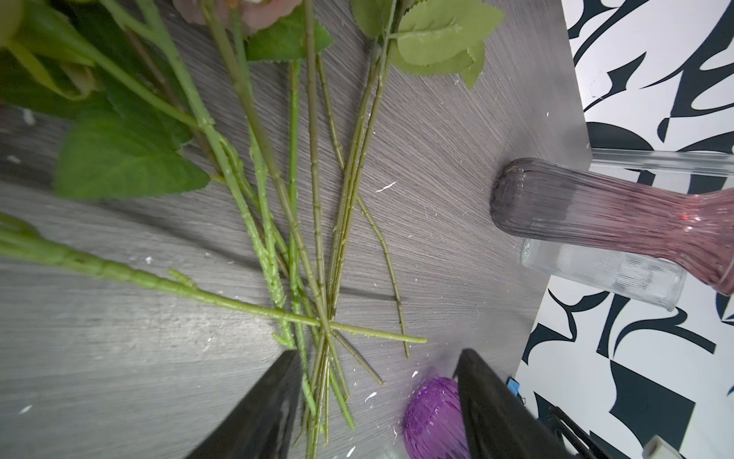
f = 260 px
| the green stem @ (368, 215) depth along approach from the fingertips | 13 centimetres |
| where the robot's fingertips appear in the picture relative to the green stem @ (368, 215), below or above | below |
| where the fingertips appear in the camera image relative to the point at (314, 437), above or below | above |
